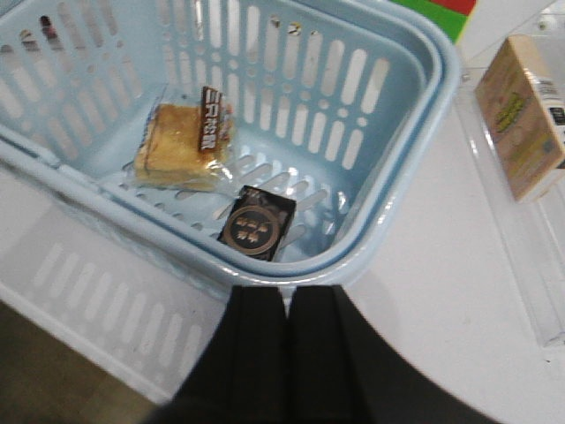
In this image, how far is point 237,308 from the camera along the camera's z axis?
0.101 meters

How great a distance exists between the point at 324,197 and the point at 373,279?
9.5cm

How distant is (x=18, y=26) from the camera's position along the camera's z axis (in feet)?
1.038

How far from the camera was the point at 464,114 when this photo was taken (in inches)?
20.06

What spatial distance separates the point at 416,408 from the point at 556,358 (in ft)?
1.286

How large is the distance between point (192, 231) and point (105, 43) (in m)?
0.261

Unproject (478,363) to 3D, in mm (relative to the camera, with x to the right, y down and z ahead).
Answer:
(168, 137, 372)

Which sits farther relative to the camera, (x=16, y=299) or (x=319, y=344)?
(x=16, y=299)

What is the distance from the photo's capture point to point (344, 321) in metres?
0.093

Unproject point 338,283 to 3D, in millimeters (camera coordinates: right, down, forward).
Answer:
(28, 39, 208)

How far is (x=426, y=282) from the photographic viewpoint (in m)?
0.407

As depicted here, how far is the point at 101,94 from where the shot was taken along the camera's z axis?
0.419 meters

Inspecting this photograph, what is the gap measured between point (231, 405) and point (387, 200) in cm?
17.3

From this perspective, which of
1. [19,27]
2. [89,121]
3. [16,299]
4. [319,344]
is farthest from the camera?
[89,121]

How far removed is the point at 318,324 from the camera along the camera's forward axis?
0.096 metres

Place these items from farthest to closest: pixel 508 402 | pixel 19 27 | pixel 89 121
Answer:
pixel 89 121
pixel 508 402
pixel 19 27

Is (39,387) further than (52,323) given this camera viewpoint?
Yes

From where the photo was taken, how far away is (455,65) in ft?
0.928

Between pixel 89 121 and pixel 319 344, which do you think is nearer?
pixel 319 344

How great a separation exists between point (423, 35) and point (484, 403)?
290 millimetres

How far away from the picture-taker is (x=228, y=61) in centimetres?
40.6

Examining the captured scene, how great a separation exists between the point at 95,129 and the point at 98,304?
0.170 m

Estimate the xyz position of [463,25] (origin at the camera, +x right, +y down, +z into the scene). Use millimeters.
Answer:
(195, -188, 467)
